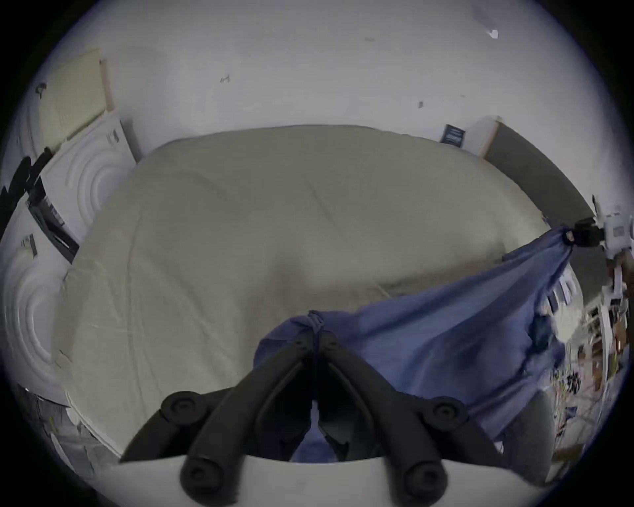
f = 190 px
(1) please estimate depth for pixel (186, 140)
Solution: That's 0.660 m.
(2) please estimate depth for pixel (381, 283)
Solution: That's 0.271 m.
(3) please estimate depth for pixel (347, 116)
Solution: That's 0.754 m.
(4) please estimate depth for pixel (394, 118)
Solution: That's 0.763 m.
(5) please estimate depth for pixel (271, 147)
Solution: That's 0.545 m.
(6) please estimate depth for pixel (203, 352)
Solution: That's 0.198 m.
